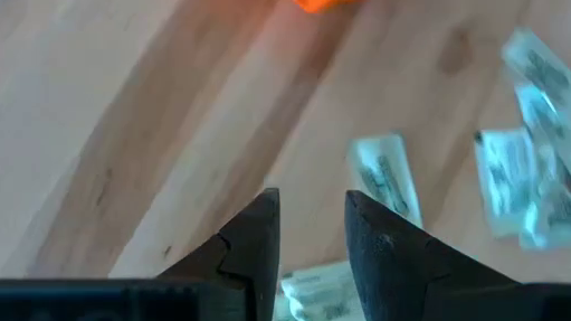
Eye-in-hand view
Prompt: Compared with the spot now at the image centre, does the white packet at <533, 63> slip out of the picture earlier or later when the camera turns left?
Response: earlier

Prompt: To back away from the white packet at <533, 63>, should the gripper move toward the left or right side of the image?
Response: left

